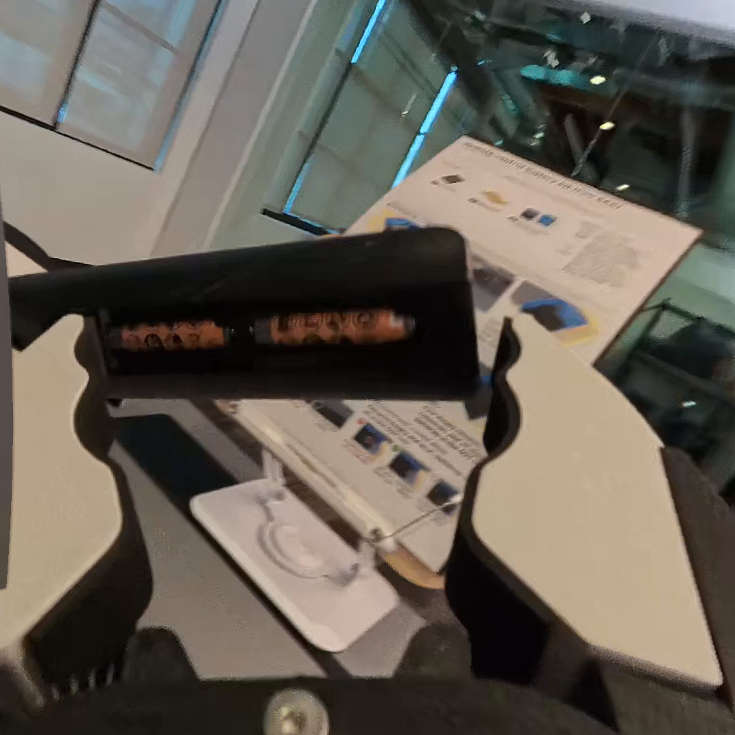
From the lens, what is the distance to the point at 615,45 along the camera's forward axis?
3561mm

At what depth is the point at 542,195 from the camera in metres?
0.62

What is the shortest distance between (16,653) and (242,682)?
2.6 cm

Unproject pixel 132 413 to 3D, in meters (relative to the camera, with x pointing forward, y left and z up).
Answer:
(0.717, 0.321, -0.059)

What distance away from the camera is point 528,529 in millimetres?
77

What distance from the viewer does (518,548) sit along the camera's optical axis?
0.245ft

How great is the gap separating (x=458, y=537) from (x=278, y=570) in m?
0.56

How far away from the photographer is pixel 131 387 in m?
0.16

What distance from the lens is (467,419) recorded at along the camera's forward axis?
514 millimetres

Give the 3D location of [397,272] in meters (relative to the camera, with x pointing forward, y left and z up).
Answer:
(0.129, -0.006, 0.023)

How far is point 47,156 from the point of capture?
2.77 m

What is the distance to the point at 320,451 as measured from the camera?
0.54m

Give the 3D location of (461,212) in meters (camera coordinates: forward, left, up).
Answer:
(0.609, -0.097, 0.171)

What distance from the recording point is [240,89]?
333.5cm
